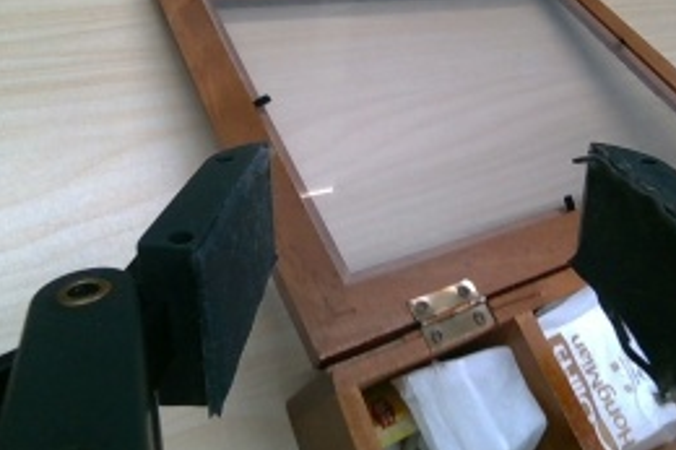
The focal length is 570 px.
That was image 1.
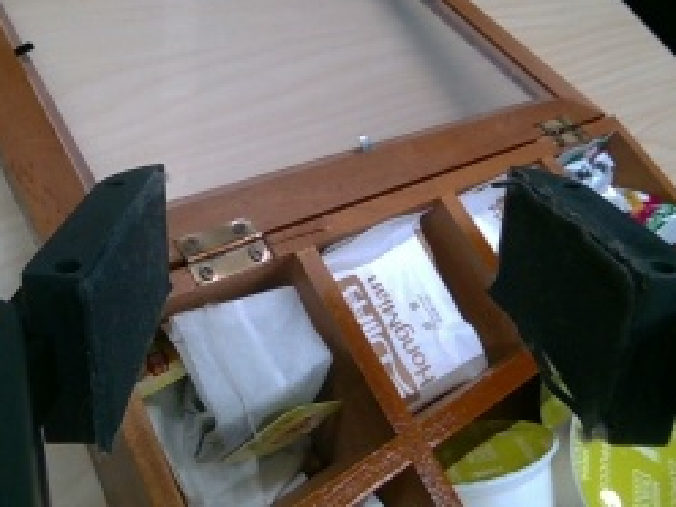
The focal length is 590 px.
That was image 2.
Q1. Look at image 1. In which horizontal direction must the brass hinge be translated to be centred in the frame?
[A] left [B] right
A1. A

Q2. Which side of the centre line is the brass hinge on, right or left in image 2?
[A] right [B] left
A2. B

